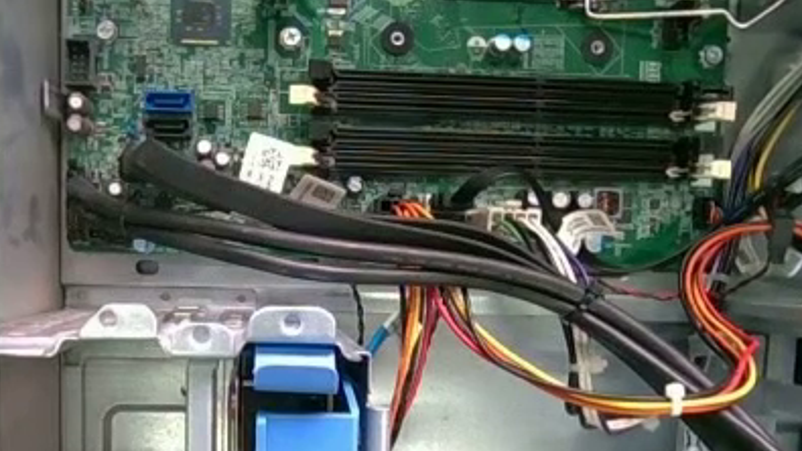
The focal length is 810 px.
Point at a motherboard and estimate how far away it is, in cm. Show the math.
Pixel: (344, 27)
Edge pixels: (65, 48), (725, 58)
Size in pixels = √((725 - 65)² + (58 - 48)²) = 660 px
Real size ≈ 24.2 cm
Depth = focal length × real size / size in pixels = 810 × 24.2 / 660 = 29.7 cm
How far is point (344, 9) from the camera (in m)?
0.29
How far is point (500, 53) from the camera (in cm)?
29.2
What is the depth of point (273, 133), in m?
0.29
